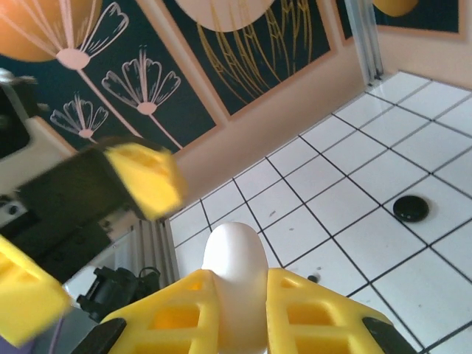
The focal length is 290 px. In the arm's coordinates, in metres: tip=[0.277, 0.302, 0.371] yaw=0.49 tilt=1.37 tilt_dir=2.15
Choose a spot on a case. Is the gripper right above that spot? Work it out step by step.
Case: at (234, 266)
Spot straight below the gripper: (242, 287)
Gap right in the picture ≈ 0.002 m
Gap up in the picture ≈ 0.001 m
Picture right, in the arm's axes = (cos(yaw), sin(yaw)) = (cos(0.49), sin(0.49)) = (0.882, 0.471)
Picture up, in the arm's axes = (-sin(yaw), cos(yaw)) = (-0.471, 0.882)
Move = gap right · picture right + gap up · picture up = 0.002 · (0.882, 0.471) + 0.001 · (-0.471, 0.882) = (0.001, 0.002) m
Target = tip + move = (0.277, 0.302) + (0.001, 0.002) = (0.278, 0.304) m
Distance to move = √(0.001² + 0.002²) = 0.002 m
Lined up (within 0.02 m)? 0.002 < 0.02, so yes
